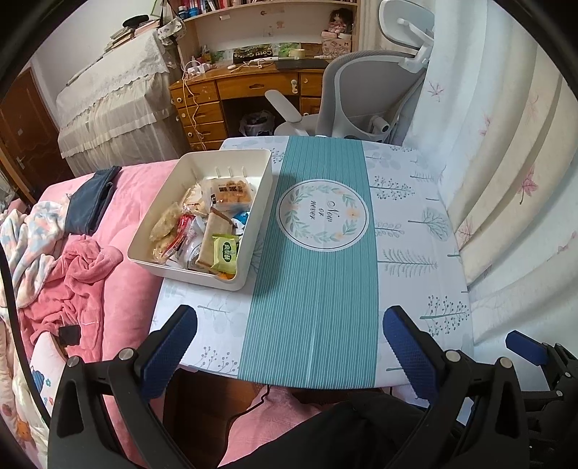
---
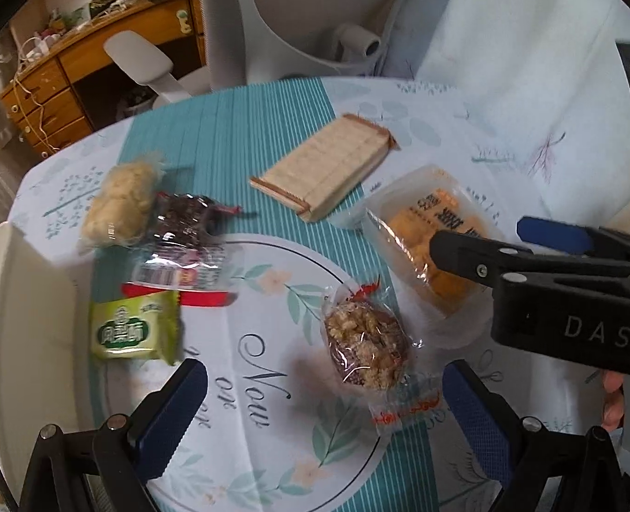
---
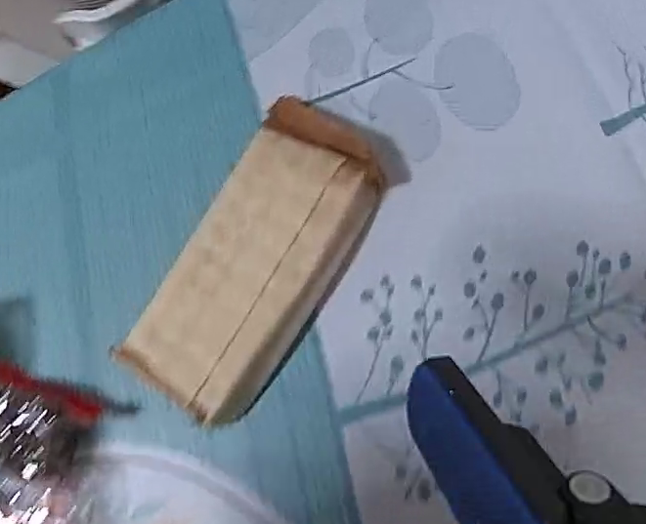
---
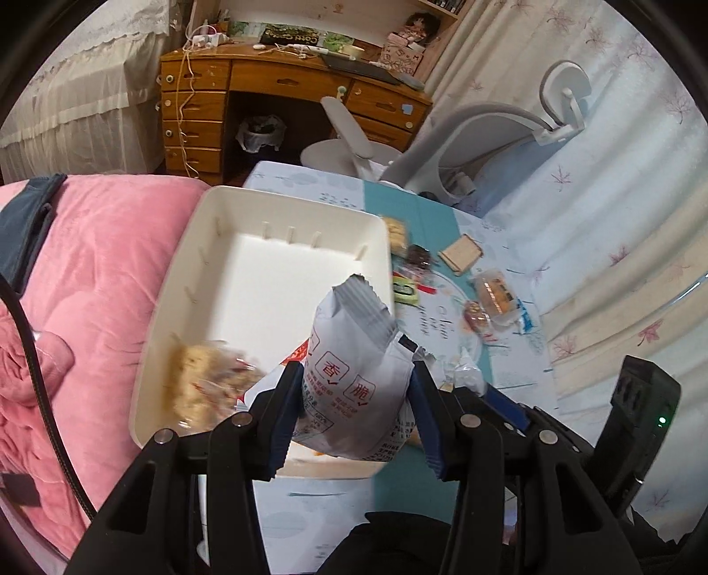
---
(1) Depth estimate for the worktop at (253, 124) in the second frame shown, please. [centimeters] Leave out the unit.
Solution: 25.4
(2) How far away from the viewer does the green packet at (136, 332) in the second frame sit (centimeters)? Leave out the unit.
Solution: 14.7
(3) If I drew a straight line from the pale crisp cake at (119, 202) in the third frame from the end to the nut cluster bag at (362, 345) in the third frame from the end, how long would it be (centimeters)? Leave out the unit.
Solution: 18.7
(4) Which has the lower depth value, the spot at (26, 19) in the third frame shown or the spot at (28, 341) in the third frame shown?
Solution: spot at (28, 341) in the third frame shown
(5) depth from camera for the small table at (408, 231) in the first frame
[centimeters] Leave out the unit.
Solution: 44.7
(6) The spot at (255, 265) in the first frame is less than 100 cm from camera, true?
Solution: yes
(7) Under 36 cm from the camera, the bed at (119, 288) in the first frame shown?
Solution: no
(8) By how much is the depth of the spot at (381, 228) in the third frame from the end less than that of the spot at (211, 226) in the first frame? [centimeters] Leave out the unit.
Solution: 22.5
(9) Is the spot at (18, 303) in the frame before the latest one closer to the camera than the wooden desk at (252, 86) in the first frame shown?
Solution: yes
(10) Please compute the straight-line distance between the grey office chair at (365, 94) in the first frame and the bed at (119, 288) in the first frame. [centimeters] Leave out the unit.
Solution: 101.4
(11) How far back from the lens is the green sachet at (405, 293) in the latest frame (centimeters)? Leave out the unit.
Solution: 40.5
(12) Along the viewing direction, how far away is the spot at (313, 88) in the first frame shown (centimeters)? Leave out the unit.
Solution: 101.8
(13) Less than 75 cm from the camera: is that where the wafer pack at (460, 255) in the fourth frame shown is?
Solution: yes
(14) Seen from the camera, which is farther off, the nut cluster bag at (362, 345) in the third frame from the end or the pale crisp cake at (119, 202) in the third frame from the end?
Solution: pale crisp cake
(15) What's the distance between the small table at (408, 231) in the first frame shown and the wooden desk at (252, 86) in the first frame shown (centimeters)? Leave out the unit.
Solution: 116.2
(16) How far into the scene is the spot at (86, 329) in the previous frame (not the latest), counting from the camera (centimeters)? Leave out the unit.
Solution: 25.7
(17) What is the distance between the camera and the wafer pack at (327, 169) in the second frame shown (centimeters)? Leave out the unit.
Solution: 21.0
